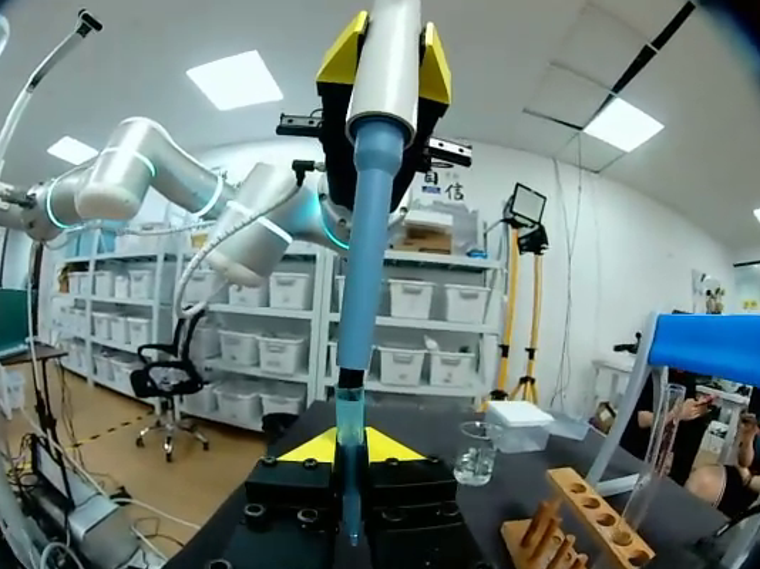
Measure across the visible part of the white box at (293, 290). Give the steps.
Physical size ≈ 29.2 cm
Endpoints: (269, 289), (312, 292)
Apparent size = √((312 - 269)² + (292 - 289)²) = 43 px
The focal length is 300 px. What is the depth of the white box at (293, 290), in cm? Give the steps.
Distance = focal length · physical size / apparent size = 300 · 29.2 / 43 = 203.7 cm
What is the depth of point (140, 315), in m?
2.394
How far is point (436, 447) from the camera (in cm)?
49.7
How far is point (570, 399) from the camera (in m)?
2.125
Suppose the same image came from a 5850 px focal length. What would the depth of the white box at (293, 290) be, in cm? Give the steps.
Distance = focal length · physical size / apparent size = 5850 · 29.2 / 43 = 3972.6 cm
